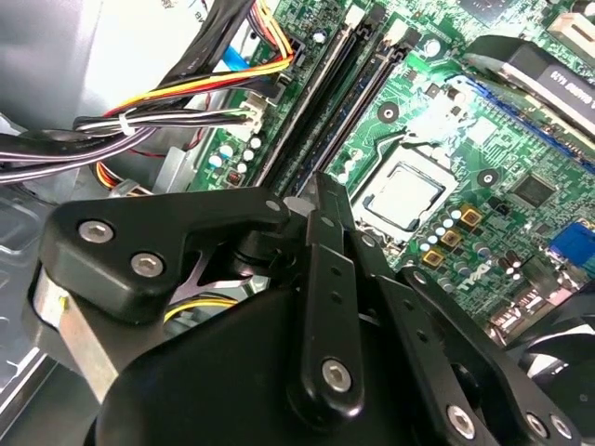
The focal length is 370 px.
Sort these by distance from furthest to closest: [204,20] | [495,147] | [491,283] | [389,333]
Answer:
[491,283]
[495,147]
[204,20]
[389,333]

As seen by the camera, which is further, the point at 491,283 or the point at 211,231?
the point at 491,283

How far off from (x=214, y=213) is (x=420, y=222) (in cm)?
17.1

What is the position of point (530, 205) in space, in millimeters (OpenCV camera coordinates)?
(148, -9, 231)

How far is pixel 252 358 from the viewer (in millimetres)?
69

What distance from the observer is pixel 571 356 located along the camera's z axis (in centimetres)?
19.3

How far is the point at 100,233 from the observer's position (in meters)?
0.07

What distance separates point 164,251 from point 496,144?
0.20 metres

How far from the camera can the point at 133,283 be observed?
0.07m

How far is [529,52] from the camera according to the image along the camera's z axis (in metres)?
0.13

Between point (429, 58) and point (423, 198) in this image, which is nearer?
point (429, 58)

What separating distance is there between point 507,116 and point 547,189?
55 mm

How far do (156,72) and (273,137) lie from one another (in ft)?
0.27

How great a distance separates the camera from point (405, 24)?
17.0cm

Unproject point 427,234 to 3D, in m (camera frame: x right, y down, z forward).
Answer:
(0.087, 0.010, 0.244)

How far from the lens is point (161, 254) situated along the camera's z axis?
78 millimetres

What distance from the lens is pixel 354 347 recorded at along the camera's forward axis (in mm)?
73

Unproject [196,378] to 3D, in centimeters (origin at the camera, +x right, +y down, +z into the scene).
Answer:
(-1.6, 2.6, 6.0)

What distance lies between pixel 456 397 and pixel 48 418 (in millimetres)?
237

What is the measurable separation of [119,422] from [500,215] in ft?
0.80

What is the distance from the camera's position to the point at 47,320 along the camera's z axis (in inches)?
3.10

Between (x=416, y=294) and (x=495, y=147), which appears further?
(x=495, y=147)

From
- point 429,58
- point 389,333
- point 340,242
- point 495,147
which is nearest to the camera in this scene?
point 389,333
